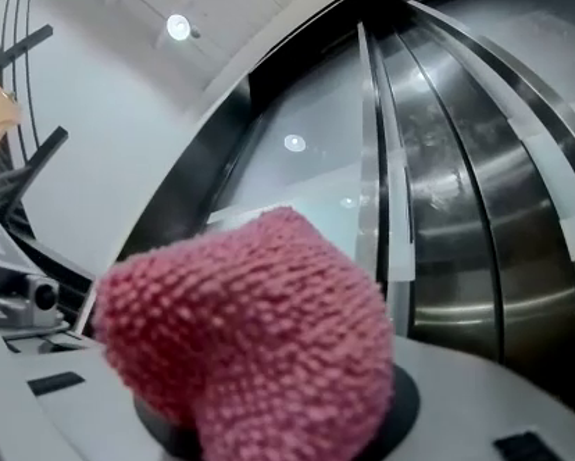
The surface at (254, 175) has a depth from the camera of 729 millimeters.
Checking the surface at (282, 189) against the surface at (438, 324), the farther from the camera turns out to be the surface at (282, 189).
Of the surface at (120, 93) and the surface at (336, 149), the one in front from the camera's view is the surface at (336, 149).
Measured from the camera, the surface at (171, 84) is 3695 millimeters away.
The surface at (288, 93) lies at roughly 1027 millimeters from the camera.
